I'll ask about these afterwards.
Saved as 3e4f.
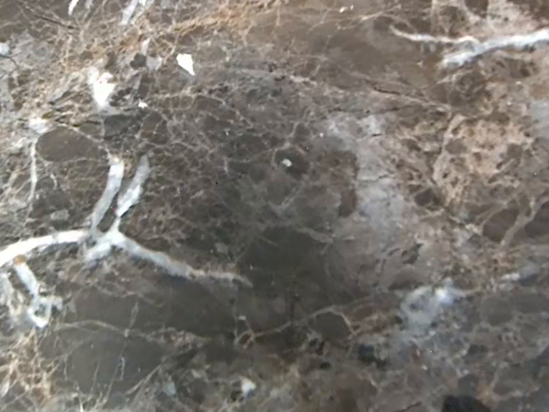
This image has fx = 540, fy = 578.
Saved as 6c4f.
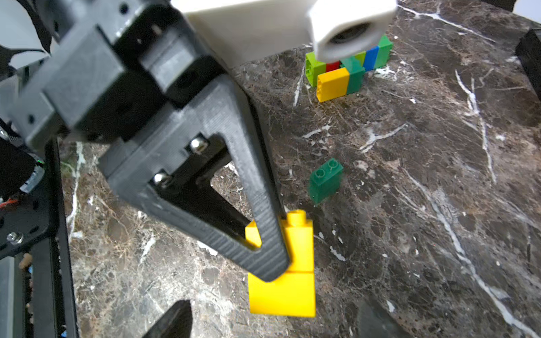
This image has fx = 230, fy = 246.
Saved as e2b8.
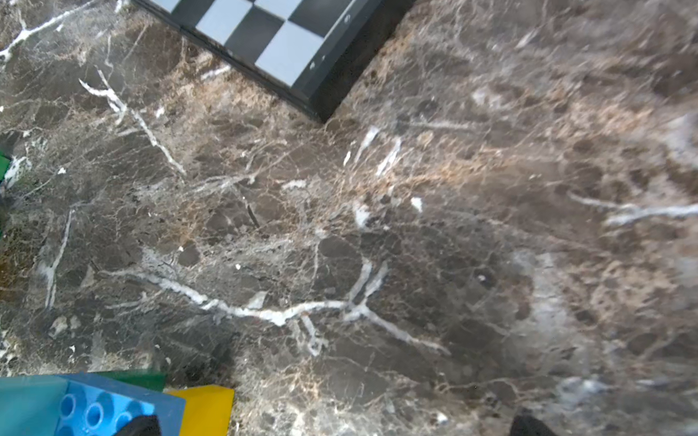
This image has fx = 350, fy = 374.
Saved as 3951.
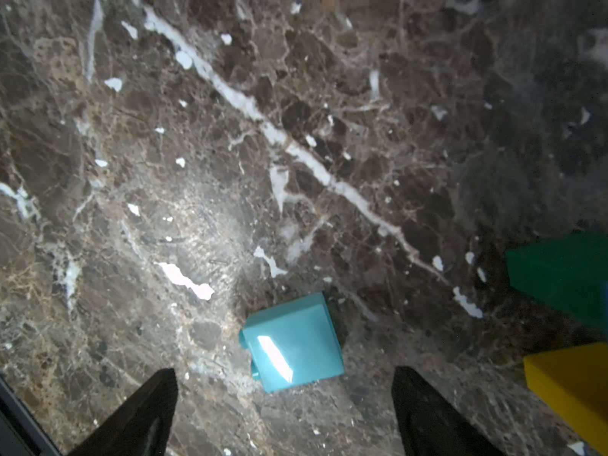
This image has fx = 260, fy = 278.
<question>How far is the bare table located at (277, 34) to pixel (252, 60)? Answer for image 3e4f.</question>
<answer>12 mm.</answer>
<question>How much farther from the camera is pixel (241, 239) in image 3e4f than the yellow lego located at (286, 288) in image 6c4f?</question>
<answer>68 mm.</answer>
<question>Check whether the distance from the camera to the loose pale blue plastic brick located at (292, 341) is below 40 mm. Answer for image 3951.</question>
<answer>Nope.</answer>
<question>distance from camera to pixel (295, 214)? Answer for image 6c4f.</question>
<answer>107 mm.</answer>
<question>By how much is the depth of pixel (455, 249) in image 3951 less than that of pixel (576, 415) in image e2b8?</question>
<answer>24 mm.</answer>
